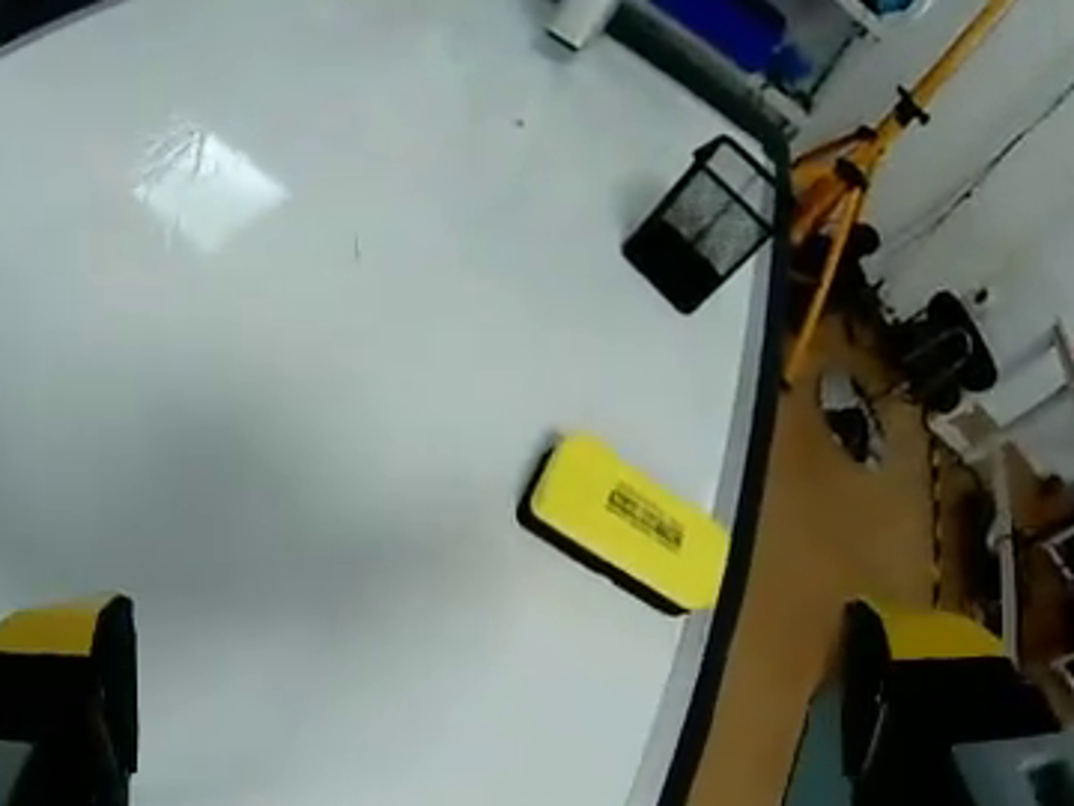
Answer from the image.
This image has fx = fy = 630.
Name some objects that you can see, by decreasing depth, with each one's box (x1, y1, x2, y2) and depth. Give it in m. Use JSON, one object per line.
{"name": "black mesh pen holder", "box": [624, 134, 776, 313], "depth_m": 0.390}
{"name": "yellow whiteboard eraser", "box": [519, 433, 731, 612], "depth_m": 0.283}

